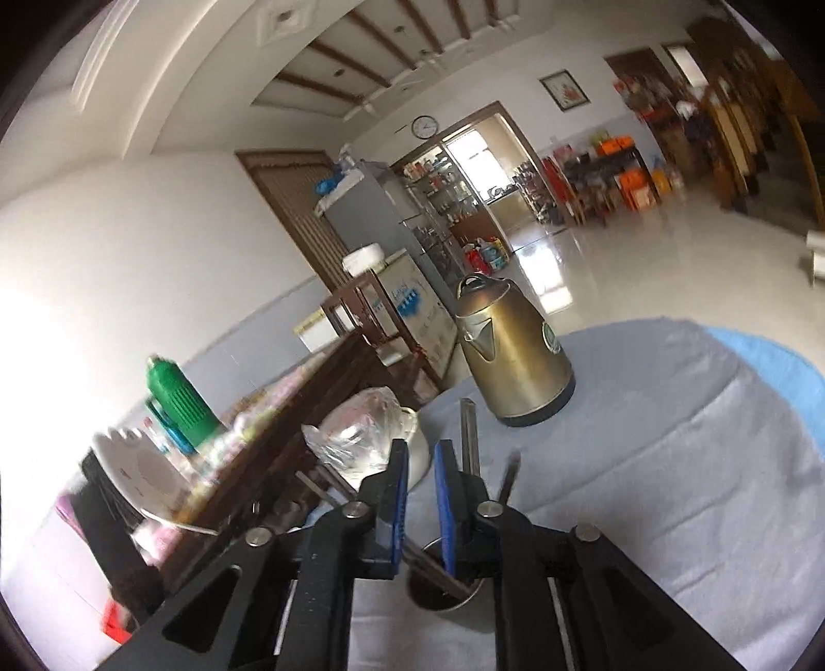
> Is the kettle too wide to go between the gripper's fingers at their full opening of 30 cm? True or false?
False
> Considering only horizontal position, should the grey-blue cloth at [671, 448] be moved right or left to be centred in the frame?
Left
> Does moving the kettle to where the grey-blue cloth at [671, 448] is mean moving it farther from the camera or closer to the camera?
Closer
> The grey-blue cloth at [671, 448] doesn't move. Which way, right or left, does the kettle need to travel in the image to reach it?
Right
